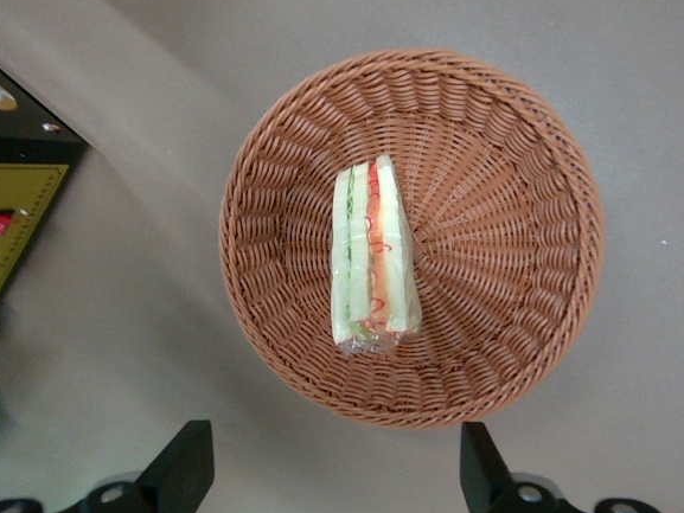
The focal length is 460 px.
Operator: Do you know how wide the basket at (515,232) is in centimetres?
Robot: Roughly 29.2 centimeters.
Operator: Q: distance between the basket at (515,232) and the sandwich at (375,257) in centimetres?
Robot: Roughly 13.0 centimeters.
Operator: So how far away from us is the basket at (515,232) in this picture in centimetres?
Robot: Roughly 37.5 centimeters.
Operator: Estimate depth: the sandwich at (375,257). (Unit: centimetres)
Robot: Roughly 31.8 centimeters.
